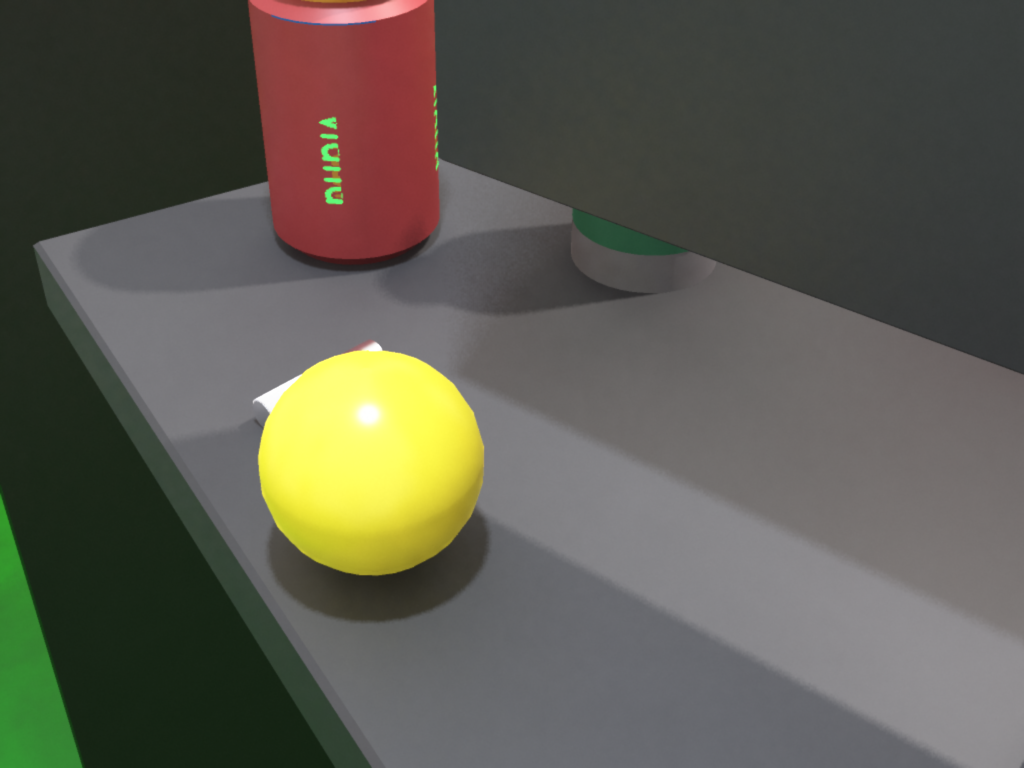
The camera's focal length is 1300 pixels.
Which is farther from the spot the photo was taken from, point <910, 600> or point <373, 211>?
a) point <373, 211>
b) point <910, 600>
a) point <373, 211>
Of point <223, 480> and the ball seen at <371, 462>, which has the smaller depth?
a) the ball seen at <371, 462>
b) point <223, 480>
a) the ball seen at <371, 462>
Is point <447, 186> located more distant from the camera compared to point <910, 206>?
a) Yes
b) No
a) Yes
Quick sanity check: point <347, 525> more than 60 cm out from the camera?
a) Yes
b) No
b) No
Depth reading at point <859, 285>?
a) 53.3 cm
b) 28.6 cm
b) 28.6 cm
If you stretched a string from point <347, 525> straight to the ball seen at <371, 462>, how long would it be?
1.6 cm
